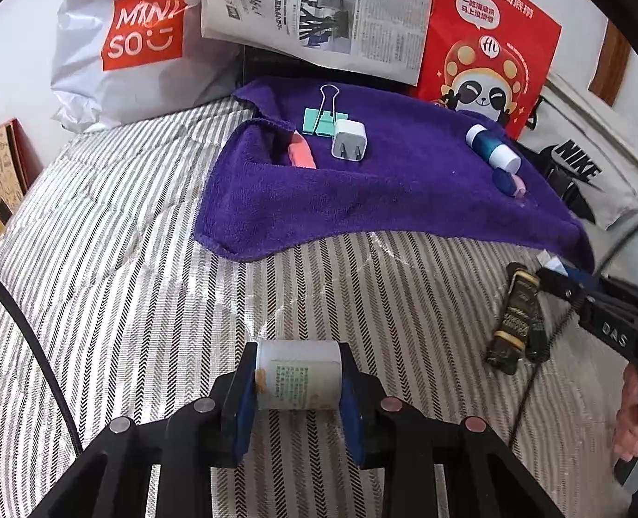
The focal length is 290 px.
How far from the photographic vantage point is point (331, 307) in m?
0.147

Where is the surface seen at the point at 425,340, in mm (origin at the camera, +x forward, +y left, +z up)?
(143, -59, -43)

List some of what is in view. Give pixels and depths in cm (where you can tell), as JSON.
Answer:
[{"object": "pink stick", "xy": [301, 152], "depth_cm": 20.8}, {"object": "small white jar", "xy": [299, 376], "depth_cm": 9.6}, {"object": "white plug adapter", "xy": [350, 140], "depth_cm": 22.0}, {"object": "red panda bag", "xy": [486, 46]}, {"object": "Miniso bag", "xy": [134, 41]}, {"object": "purple towel", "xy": [394, 198], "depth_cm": 17.1}]

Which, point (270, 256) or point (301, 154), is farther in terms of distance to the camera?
point (301, 154)

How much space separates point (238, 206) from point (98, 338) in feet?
0.346

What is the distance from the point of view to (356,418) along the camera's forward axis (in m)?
0.074

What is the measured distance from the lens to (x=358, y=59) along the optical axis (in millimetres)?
267

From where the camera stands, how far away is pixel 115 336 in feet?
0.372

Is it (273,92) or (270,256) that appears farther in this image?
(273,92)

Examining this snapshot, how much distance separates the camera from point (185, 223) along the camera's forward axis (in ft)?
0.554

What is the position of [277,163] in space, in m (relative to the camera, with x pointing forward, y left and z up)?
(0.204, 0.030, 0.072)

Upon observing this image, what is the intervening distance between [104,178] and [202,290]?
0.527 ft

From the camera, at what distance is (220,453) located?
0.060 meters

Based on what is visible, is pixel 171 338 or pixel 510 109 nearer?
pixel 171 338

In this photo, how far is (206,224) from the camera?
0.501ft

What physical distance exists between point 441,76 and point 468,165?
0.138 meters

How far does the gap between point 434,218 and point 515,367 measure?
111mm

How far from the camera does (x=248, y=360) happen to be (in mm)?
99
